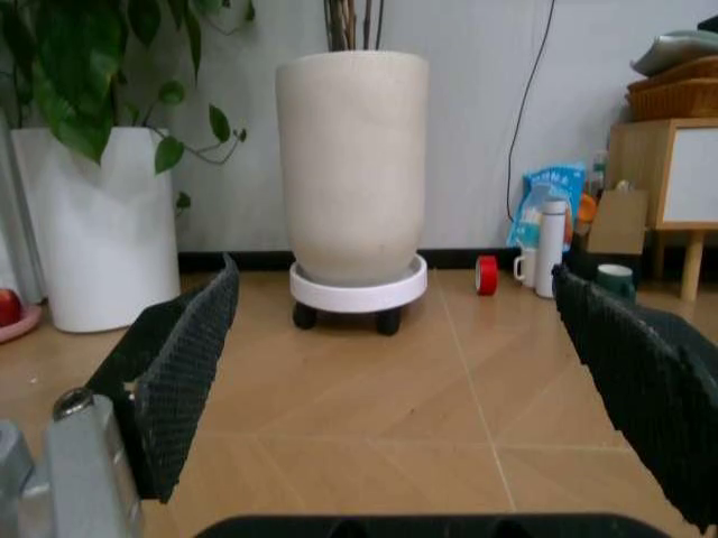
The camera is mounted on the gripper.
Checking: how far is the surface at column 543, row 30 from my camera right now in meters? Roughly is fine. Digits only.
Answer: 1.2
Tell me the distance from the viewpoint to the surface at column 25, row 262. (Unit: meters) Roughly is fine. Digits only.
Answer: 1.1
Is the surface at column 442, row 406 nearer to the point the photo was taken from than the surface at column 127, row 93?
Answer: yep
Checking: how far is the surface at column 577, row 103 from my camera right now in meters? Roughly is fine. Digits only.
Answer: 1.3
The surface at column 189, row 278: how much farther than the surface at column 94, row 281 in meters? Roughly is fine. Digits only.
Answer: 0.5
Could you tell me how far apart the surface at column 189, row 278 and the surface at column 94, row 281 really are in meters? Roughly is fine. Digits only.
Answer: 0.5
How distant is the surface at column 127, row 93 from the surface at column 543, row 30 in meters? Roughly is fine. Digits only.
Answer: 1.5
